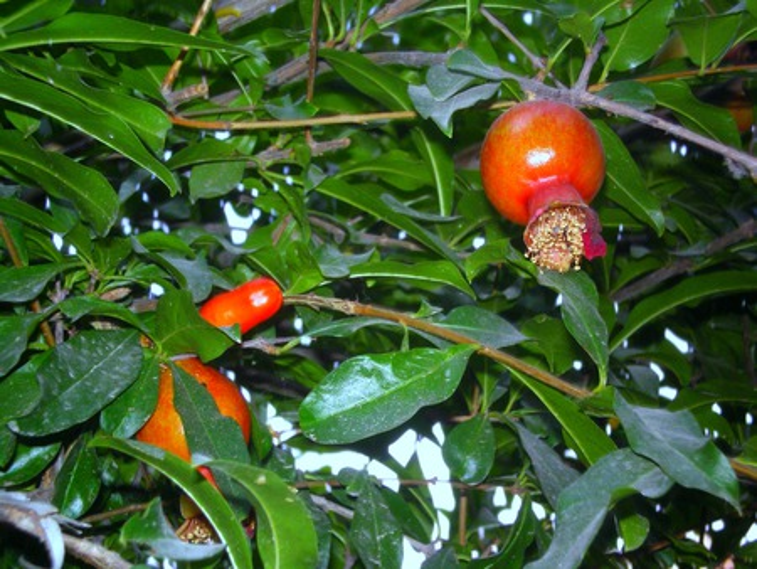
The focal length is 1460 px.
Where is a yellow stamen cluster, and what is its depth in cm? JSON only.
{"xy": [557, 238], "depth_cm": 51.2}
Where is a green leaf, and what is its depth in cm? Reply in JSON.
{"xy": [381, 393], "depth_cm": 44.9}
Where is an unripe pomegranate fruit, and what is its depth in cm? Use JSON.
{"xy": [547, 180], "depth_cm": 48.1}
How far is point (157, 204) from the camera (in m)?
0.60
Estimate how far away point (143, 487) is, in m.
0.53
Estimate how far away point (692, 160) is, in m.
0.66
